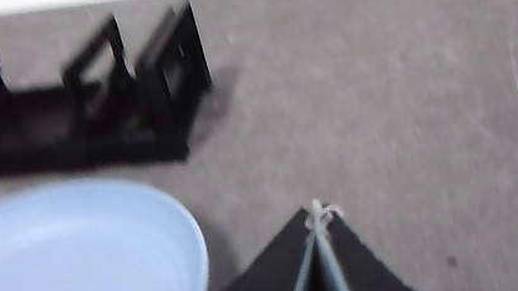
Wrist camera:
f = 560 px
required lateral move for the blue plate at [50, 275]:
Left.
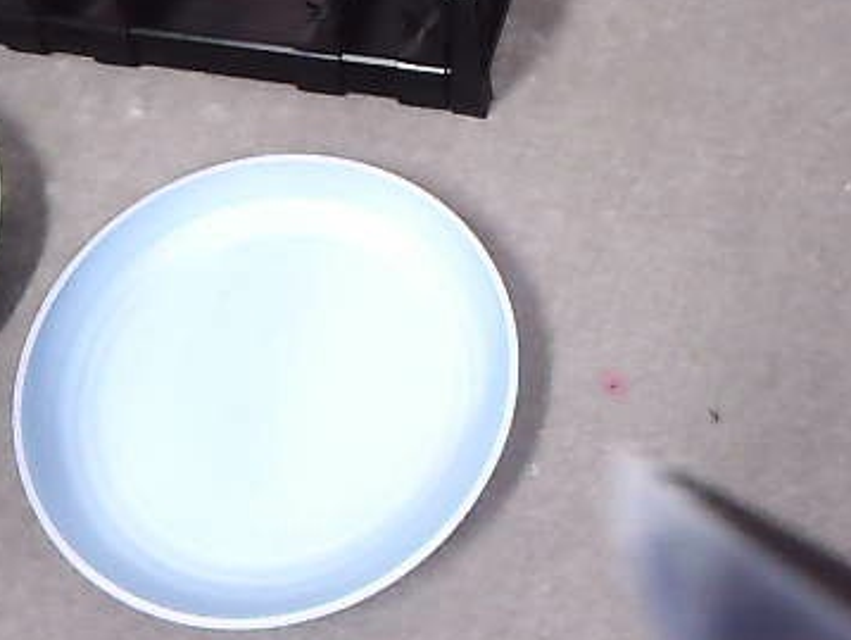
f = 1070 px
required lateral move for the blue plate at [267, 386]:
Left.
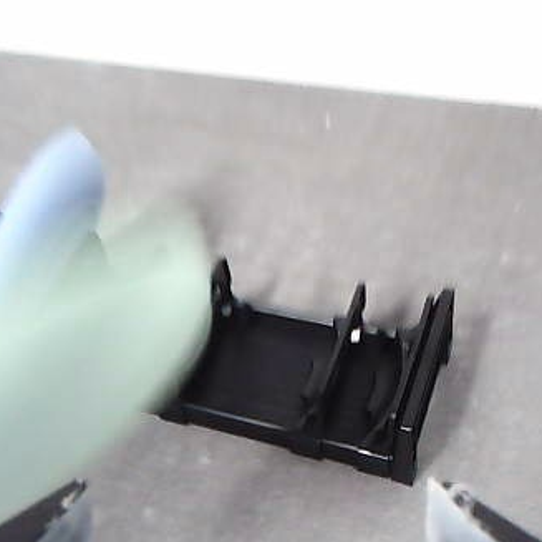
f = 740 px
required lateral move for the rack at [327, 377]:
Right.
